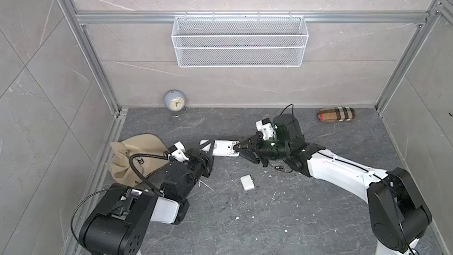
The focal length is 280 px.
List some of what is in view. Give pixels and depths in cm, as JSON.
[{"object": "white battery cover", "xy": [247, 182], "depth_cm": 99.0}, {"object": "small round grey clock", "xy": [174, 99], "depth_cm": 116.0}, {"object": "plaid striped slipper", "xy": [341, 114], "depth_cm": 116.2}]
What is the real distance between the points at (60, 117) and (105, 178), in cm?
26.4
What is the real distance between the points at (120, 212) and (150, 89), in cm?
73.3
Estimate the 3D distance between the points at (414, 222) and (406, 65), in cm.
77.8
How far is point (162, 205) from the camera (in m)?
0.628
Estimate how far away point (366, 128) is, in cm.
116.5
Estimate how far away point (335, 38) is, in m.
1.008
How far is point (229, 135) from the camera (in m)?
1.129
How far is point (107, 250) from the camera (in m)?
0.473
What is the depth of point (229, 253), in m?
0.840
